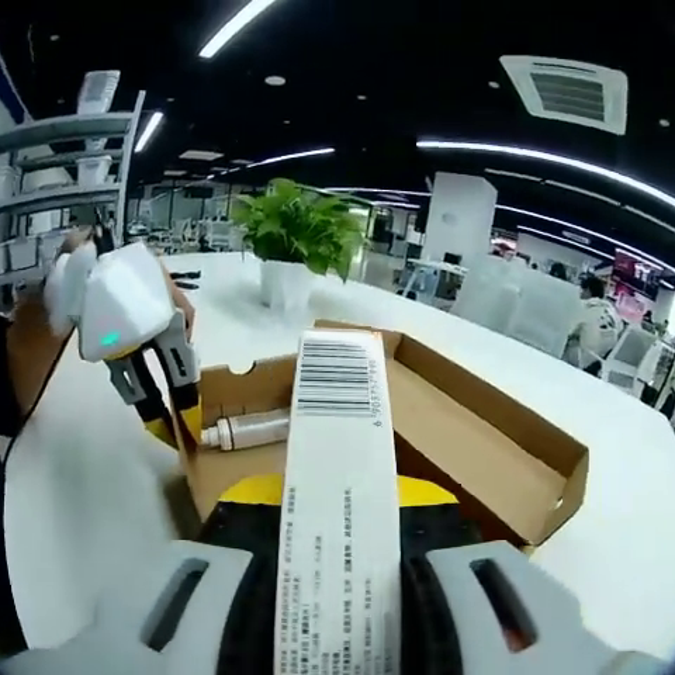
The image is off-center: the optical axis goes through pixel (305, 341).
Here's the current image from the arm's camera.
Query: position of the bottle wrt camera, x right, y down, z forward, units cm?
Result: (-8.7, 9.1, 29.0)
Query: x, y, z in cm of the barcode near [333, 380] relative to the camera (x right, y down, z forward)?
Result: (0.3, 1.1, 8.8)
